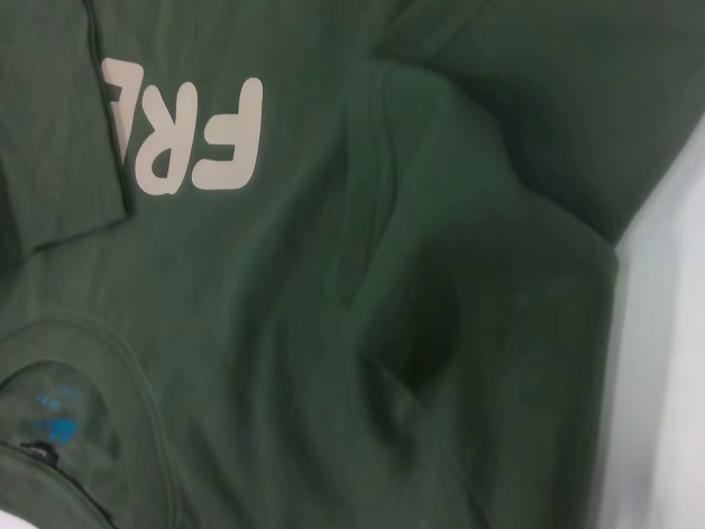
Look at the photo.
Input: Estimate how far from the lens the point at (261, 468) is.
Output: 10.5 in
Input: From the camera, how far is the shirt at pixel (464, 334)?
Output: 9.2 in
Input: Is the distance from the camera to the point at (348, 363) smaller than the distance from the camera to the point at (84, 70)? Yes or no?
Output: yes
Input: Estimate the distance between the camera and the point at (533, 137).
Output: 9.0 in
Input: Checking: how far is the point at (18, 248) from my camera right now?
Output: 14.1 in
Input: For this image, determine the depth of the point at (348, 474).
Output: 9.7 in
